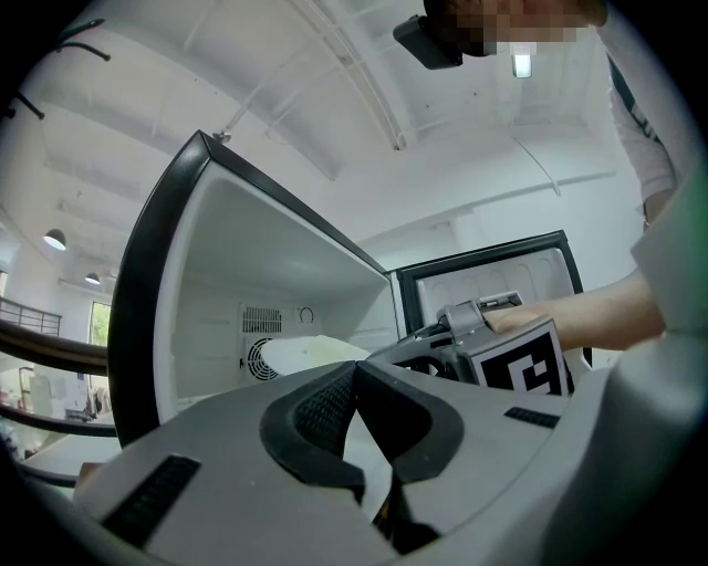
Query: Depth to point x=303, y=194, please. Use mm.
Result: I'd say 3469 mm.
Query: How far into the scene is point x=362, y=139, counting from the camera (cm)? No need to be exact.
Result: Roughly 241 cm from the viewpoint.
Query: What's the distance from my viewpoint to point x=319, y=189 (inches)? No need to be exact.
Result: 130 in from the camera.
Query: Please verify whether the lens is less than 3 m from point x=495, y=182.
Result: yes
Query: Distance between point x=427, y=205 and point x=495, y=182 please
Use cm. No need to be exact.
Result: Looks like 101 cm.
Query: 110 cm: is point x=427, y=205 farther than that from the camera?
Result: yes
